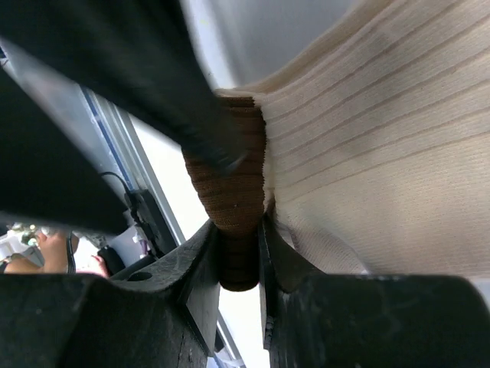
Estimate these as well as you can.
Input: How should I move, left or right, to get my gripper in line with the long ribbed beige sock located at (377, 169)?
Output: Right
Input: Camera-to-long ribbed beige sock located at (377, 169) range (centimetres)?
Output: Around 9.3 centimeters
